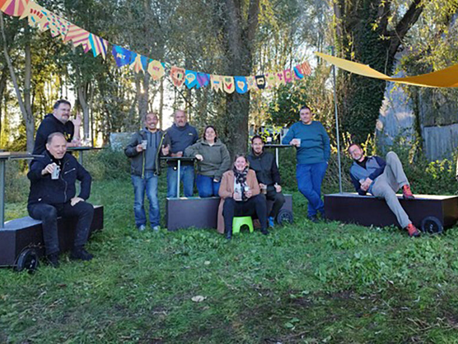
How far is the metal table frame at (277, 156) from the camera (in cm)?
530.1
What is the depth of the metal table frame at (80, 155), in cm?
410.2
